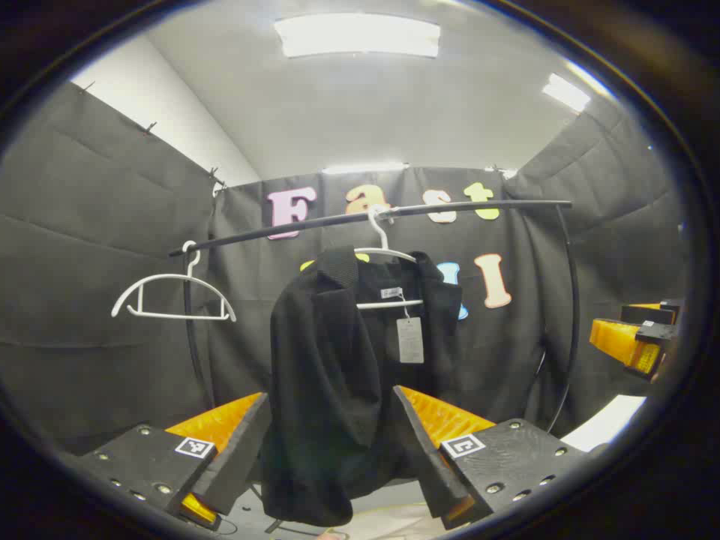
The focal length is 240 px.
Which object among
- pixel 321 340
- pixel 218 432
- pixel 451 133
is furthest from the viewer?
pixel 451 133

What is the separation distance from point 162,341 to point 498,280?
147.6 centimetres

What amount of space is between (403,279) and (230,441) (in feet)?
1.31

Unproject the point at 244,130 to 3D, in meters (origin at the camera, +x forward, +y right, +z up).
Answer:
(1.970, -1.185, 1.753)

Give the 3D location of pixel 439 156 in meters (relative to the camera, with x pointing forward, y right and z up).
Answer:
(2.361, 0.946, 1.456)

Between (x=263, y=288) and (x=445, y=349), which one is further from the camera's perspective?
(x=263, y=288)

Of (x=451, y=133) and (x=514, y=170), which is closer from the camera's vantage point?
(x=514, y=170)

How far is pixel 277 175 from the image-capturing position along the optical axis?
9.123 ft

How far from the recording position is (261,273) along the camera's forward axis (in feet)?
3.60

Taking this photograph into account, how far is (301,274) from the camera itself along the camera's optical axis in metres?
0.30

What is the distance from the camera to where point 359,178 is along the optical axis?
132.0 centimetres

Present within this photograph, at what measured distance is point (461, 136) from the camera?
2.02m

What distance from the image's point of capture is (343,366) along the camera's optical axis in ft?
0.91

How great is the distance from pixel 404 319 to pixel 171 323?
3.059 feet

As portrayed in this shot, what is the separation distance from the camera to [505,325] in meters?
0.90

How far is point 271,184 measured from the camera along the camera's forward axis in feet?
4.30

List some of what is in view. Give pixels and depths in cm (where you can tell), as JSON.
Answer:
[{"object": "dark rail", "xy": [340, 220], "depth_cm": 44.0}, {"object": "empty white hanger", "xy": [172, 296]}, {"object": "black jacket", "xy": [329, 360], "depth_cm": 26.7}]

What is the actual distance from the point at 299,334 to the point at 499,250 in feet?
3.60
